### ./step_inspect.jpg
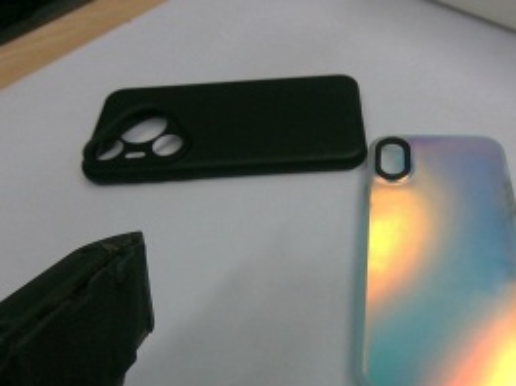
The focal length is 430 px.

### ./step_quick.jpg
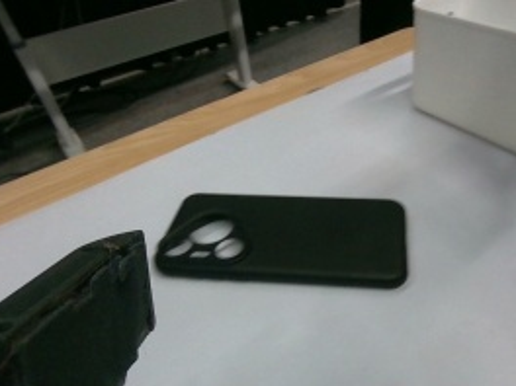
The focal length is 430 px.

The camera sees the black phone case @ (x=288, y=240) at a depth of 0.280 m.
